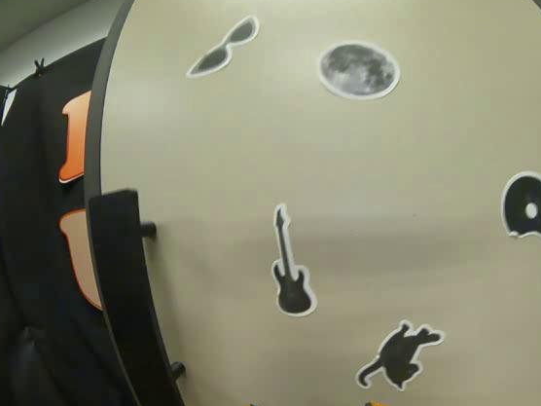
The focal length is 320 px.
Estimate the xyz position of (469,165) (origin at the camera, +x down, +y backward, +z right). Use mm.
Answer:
(-31, -156, 113)

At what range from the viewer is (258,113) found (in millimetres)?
179

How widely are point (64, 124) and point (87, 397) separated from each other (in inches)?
31.99

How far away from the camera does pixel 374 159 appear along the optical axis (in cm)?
16.6

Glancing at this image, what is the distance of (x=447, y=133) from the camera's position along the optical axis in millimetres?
159

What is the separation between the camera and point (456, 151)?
0.157 metres

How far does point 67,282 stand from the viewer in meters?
0.662

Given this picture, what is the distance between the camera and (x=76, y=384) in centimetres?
56.2

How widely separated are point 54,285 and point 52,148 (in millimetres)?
410

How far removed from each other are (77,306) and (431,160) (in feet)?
2.744

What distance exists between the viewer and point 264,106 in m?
0.179

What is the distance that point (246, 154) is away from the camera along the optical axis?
0.587 feet

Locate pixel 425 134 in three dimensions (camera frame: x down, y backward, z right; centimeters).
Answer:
(-4.8, -16.1, 8.6)

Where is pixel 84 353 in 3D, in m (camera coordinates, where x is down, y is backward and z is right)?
(0.405, -0.626, -0.508)

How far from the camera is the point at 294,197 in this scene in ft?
0.565

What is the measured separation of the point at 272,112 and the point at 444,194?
11.0 centimetres

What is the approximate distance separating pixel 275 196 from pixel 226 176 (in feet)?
0.105
